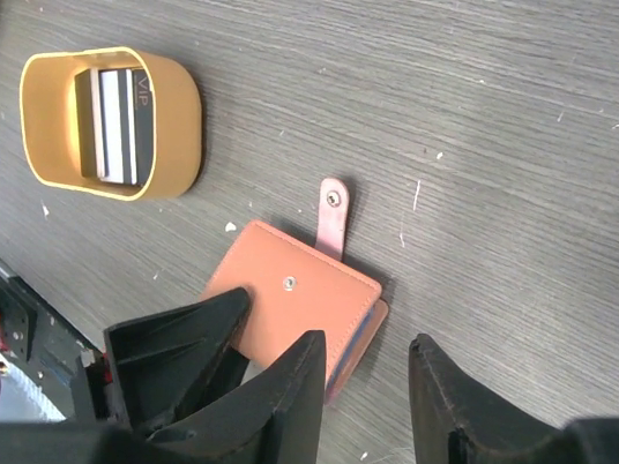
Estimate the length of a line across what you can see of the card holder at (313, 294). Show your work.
Actual size ≈ 7.9 cm
Edge pixels: (262, 364), (321, 252)
Apparent size = √((321 − 262)² + (364 − 252)²) = 127 px
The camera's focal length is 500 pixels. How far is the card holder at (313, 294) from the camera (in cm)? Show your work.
Distance from the camera = focal length × actual size ÷ apparent size = 500 × 7.9 ÷ 127 = 31.1 cm
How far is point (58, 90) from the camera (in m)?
0.42
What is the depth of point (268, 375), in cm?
10.7
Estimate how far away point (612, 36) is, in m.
0.21
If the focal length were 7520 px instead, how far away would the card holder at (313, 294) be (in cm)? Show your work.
Distance from the camera = focal length × actual size ÷ apparent size = 7520 × 7.9 ÷ 127 = 467.8 cm
